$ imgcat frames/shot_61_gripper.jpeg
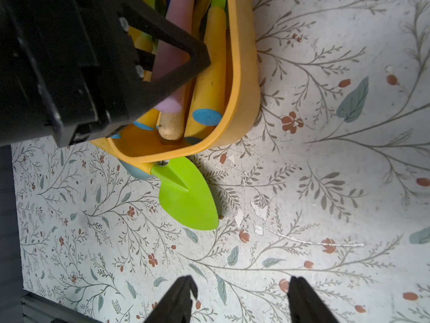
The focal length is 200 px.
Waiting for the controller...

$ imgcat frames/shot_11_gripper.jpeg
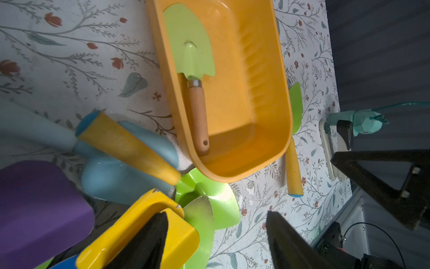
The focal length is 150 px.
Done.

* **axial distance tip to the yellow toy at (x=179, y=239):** 0.036 meters
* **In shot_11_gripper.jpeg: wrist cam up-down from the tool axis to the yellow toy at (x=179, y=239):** 0.083 meters down
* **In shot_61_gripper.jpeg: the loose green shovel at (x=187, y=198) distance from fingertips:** 0.166 meters
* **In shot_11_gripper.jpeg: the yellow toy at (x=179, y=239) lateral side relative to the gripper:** Left
